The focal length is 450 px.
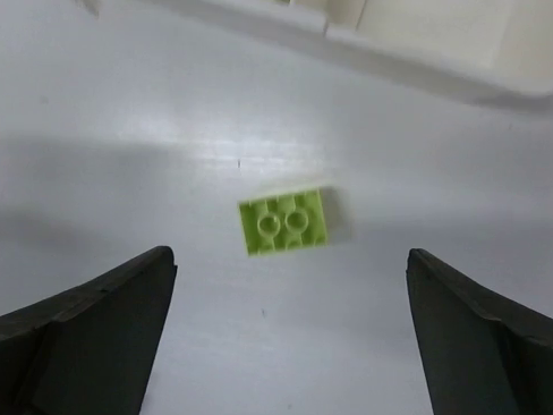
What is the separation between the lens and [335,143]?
25.7cm

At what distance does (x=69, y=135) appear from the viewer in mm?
297

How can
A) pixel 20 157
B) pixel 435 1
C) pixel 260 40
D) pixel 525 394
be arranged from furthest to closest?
pixel 20 157
pixel 260 40
pixel 435 1
pixel 525 394

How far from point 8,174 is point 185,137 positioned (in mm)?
131

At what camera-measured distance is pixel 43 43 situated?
29.5 cm

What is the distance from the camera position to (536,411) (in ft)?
0.209

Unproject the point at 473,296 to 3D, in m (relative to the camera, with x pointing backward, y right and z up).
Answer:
(-0.097, 0.044, -0.020)

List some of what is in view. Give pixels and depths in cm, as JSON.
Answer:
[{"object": "wide tray", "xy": [443, 62], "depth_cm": 15.9}, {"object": "loose green brick", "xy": [287, 220], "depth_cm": 24.9}]

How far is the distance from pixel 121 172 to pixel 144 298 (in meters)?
0.182

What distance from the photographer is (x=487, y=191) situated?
24.0cm

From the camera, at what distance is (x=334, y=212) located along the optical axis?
26.1cm

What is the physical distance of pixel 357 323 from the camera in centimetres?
26.5

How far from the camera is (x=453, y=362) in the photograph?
10.1 cm

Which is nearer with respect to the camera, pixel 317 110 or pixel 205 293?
pixel 317 110

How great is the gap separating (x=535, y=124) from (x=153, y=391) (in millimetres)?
287

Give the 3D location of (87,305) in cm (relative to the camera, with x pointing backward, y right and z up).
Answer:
(-9.6, -4.0, -2.1)

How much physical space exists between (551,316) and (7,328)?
0.258m
